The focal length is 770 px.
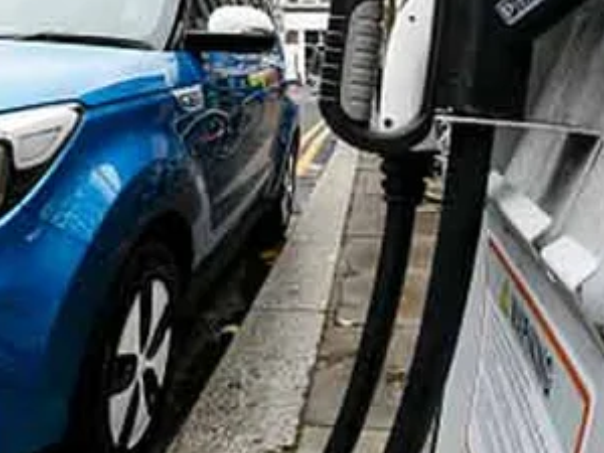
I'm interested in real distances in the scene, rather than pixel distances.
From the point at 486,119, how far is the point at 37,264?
1070mm

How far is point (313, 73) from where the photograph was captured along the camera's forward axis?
929mm

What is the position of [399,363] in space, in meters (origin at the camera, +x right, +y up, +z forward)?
(0.32, -0.48, 2.85)

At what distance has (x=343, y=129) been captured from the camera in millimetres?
830

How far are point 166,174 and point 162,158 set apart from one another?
0.05 metres

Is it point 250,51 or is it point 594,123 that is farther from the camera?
point 250,51

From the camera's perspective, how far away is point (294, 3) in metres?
49.9

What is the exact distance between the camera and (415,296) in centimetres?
345

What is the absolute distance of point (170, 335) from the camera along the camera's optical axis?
88.8 inches

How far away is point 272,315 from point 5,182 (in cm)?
201

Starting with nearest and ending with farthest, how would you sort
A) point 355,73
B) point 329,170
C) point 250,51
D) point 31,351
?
point 355,73, point 31,351, point 250,51, point 329,170

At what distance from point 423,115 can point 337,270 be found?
3.37m

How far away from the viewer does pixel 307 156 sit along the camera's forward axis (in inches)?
368

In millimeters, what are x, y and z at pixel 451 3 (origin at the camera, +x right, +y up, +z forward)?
(125, 195, 689)

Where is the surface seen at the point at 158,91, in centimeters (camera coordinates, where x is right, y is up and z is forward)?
(-39, 37, 203)

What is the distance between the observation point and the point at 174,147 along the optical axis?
210cm

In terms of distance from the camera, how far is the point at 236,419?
243 centimetres

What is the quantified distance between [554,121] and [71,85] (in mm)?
1216

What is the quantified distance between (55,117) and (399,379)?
5.33 ft

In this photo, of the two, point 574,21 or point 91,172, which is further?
point 91,172

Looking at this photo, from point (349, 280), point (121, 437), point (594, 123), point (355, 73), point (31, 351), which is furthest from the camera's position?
point (349, 280)

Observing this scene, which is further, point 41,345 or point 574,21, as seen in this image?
point 41,345

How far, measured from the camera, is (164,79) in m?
2.09
